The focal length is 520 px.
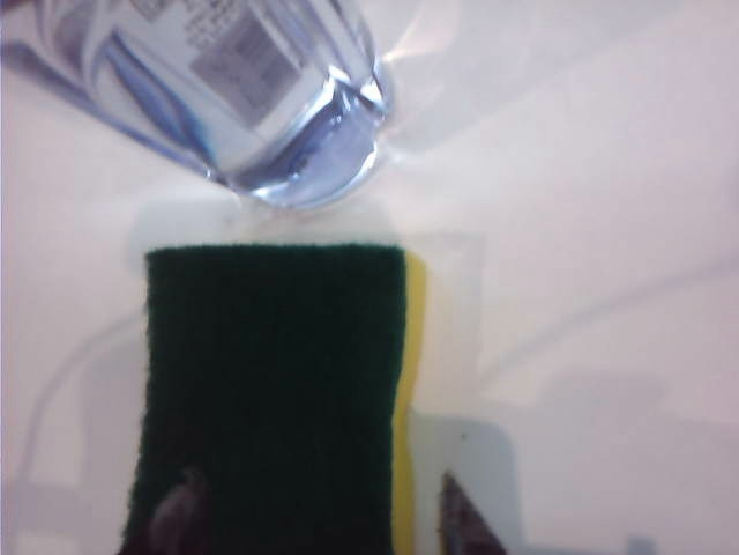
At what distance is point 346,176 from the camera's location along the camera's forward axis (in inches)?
6.01

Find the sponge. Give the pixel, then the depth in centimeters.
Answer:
(278, 394), 14.2 centimeters

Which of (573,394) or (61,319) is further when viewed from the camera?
(61,319)

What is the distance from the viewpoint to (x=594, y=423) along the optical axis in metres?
0.134

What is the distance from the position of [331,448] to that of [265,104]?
87mm

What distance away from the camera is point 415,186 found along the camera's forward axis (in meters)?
0.154

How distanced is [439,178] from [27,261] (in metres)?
0.149

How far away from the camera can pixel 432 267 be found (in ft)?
0.492

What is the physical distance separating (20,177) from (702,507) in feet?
0.783

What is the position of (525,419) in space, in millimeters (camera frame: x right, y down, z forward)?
(39, 38, 139)

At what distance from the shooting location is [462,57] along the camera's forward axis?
0.156 m

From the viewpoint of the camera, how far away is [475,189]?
0.491 ft

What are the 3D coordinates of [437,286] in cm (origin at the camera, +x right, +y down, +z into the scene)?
(1.7, 0.3, 14.9)

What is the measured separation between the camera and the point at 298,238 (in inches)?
6.38

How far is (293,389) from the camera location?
141 millimetres

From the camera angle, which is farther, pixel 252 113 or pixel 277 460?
pixel 277 460

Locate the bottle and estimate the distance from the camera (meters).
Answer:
(267, 104), 0.112 meters

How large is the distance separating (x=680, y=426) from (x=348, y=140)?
0.110 meters
